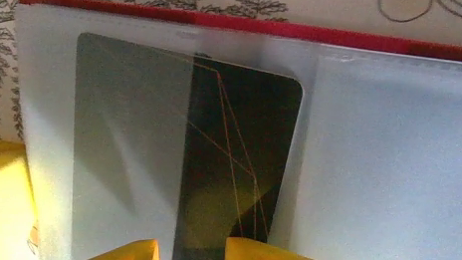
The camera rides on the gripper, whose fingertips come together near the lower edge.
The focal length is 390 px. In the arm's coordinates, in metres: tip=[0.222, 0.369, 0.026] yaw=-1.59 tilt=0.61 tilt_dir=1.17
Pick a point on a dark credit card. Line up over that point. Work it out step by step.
Dark credit card: pixel (237, 160)
Spot straight below the gripper: (202, 249)
Offset right in the picture ≈ 0.010 m
Offset up in the picture ≈ 0.025 m
Picture right, in the arm's axes = (cos(yaw), sin(yaw)) = (cos(-1.59), sin(-1.59)) = (-0.019, -1.000)
Picture up, in the arm's axes = (-sin(yaw), cos(yaw)) = (1.000, -0.019)
Move = offset right * picture right + offset up * picture up = 0.010 * (-0.019, -1.000) + 0.025 * (1.000, -0.019) = (0.025, -0.010) m
Target = tip + move = (0.222, 0.369) + (0.025, -0.010) = (0.247, 0.359) m
Length of the move = sqrt(0.025^2 + (-0.010)^2) = 0.027 m
Lined up already (within 0.02 m)? 0.027 >= 0.02, so no
